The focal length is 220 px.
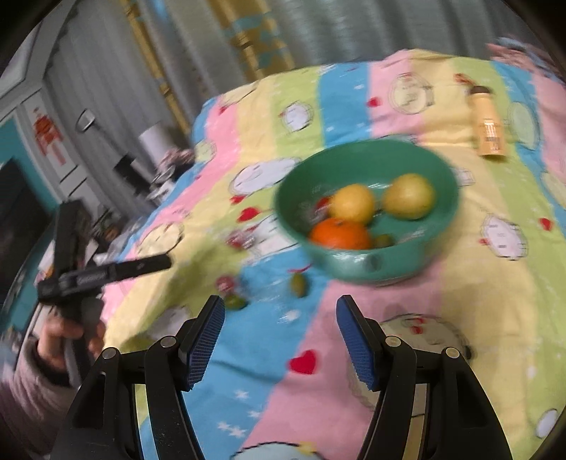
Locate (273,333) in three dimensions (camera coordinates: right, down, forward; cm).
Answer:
(-0.8, 9.2, 20.8)

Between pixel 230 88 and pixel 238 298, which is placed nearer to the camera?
pixel 238 298

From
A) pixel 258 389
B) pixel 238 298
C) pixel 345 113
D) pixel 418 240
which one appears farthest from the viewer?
pixel 345 113

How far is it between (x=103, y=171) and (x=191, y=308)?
85.39 inches

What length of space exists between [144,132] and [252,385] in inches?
51.19

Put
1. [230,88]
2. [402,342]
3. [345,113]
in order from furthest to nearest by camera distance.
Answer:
[230,88] > [345,113] > [402,342]

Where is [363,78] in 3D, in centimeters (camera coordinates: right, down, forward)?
(18.4, -36.4, 36.0)

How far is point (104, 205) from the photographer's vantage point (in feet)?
6.07

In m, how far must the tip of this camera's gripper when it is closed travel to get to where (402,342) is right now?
0.08

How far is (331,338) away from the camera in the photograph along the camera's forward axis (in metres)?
0.18

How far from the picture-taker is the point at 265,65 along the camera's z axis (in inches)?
28.11

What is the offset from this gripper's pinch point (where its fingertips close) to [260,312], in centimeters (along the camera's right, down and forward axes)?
(-2.4, 4.1, 10.3)

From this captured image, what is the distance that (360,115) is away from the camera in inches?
15.62

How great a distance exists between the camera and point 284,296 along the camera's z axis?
0.24 metres

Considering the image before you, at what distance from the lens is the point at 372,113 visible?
0.38m

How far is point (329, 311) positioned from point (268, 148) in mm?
480

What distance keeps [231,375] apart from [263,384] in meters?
0.04

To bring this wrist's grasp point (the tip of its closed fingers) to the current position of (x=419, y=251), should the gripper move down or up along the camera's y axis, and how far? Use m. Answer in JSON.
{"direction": "up", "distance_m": 0.030}

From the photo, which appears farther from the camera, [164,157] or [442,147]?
[164,157]

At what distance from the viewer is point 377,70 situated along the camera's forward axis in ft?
1.11

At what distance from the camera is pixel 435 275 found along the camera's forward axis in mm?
179

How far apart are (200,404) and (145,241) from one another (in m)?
0.43

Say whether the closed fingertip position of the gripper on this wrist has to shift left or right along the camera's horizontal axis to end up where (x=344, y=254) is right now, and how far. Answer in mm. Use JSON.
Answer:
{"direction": "right", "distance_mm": 44}

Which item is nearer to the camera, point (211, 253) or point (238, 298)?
point (238, 298)

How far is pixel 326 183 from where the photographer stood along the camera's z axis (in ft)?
0.98

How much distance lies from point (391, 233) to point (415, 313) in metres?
0.11

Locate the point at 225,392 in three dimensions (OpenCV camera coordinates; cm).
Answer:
(-5.4, 14.6, 17.0)
